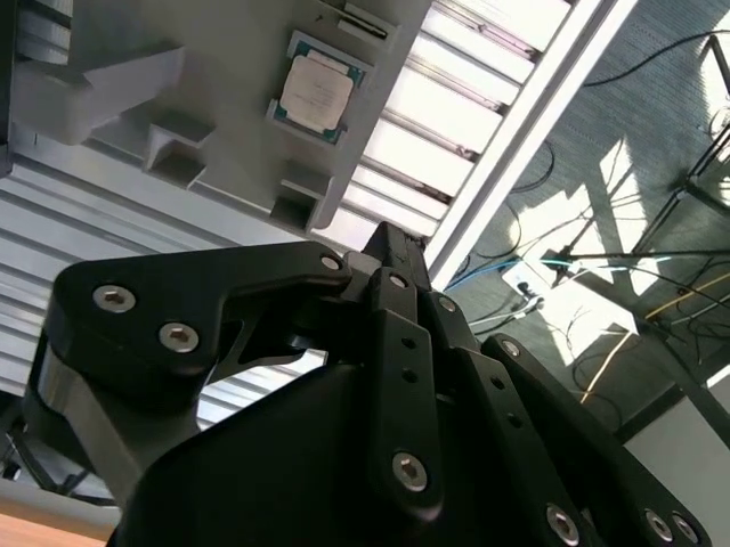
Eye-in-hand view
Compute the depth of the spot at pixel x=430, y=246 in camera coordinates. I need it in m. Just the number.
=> 0.389
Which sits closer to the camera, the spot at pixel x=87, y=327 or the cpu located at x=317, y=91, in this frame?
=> spot at pixel x=87, y=327
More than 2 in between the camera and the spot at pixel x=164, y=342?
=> Yes
